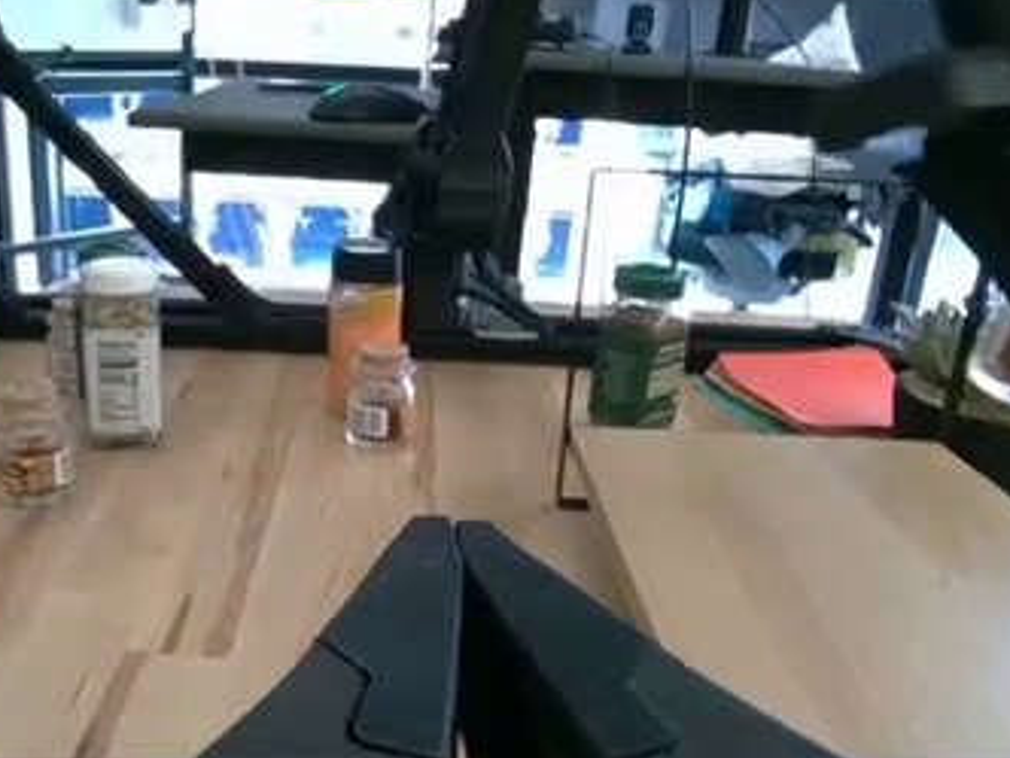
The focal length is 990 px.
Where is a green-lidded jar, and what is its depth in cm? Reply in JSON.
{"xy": [643, 324], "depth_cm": 60.0}
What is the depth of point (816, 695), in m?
0.316
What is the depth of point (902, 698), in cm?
31.5
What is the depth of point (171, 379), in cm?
71.0
